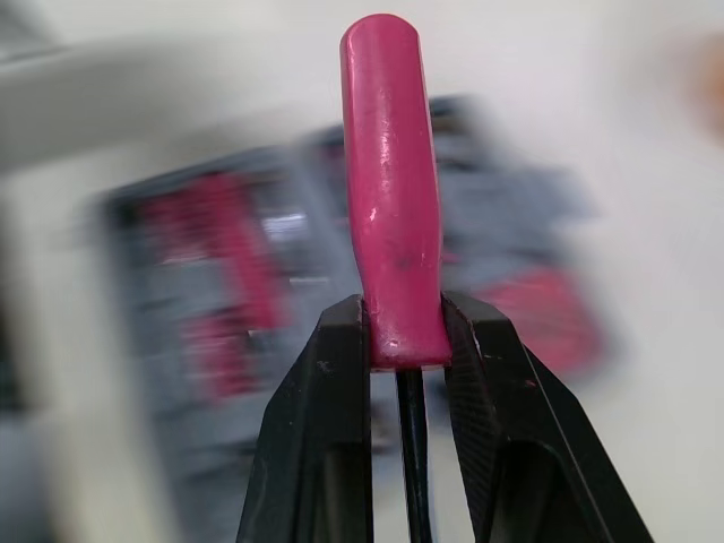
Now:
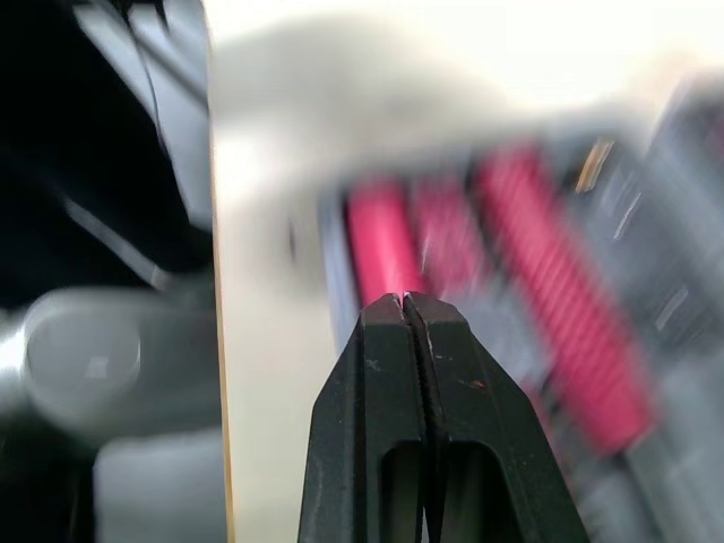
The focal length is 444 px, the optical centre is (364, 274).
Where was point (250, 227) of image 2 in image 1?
[39, 231]
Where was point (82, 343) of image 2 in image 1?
out of view
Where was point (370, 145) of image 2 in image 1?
[130, 165]
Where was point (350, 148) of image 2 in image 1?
[114, 168]
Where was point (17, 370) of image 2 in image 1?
out of view
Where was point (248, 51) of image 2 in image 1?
[12, 77]
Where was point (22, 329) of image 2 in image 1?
out of view
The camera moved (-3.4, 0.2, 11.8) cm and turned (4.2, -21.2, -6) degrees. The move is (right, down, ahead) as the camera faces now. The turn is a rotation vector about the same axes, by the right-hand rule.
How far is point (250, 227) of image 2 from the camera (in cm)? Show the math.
In image 1: (39, 231)
Lens distortion: small
Without the rotation = (39, 231) rotated by (-4.2, 21.2, 6) degrees = (249, 248)
Disparity in y = 248 - 227 = 21 px
Pixels from centre = 248 - 274 = -26 px
Depth = (focal length × move down - pixels from centre × move ahead) / disparity = (444 × 0.2 - (-26) × 11.8) / 21 = (88.8 - (-306.8)) / 21 = 395.6 / 21 = 18.8 cm
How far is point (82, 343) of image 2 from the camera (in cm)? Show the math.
In image 1: out of view, so can't triangulate
Depth by eye ≈ 26.2 cm
